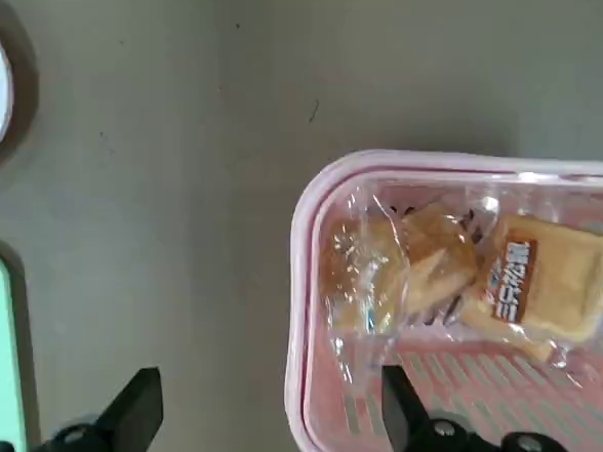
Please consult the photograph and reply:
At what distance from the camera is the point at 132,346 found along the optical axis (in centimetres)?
38.7

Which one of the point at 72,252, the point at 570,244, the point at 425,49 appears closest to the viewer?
the point at 570,244

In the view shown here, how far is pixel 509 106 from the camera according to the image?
35.4 cm

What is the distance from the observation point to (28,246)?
0.37 metres

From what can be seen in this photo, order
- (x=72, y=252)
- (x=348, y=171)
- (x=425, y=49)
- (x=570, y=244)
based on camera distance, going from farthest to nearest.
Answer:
1. (x=72, y=252)
2. (x=425, y=49)
3. (x=570, y=244)
4. (x=348, y=171)

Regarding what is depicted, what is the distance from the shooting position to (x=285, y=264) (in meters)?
0.38

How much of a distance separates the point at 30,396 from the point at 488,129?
1.691ft

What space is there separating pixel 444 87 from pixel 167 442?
438mm

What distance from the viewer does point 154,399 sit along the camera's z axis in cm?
13.4

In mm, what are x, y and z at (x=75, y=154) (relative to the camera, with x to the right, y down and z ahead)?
(-207, -66, 360)

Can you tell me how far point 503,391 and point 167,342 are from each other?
302 millimetres

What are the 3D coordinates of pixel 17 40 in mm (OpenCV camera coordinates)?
(-249, -163, 346)

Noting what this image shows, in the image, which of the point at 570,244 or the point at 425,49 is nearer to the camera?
the point at 570,244

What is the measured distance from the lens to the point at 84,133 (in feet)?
1.17

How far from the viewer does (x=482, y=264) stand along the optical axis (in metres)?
0.30

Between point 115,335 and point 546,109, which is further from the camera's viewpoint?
point 115,335

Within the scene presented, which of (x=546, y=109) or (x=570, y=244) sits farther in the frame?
(x=546, y=109)

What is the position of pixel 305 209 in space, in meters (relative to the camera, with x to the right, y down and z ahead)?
(0.002, -0.009, 0.217)

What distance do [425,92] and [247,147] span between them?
165 millimetres

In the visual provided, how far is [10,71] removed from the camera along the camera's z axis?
0.34m

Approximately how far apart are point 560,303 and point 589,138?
187 millimetres

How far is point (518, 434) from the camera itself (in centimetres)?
9.6

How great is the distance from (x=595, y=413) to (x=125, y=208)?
1.374ft
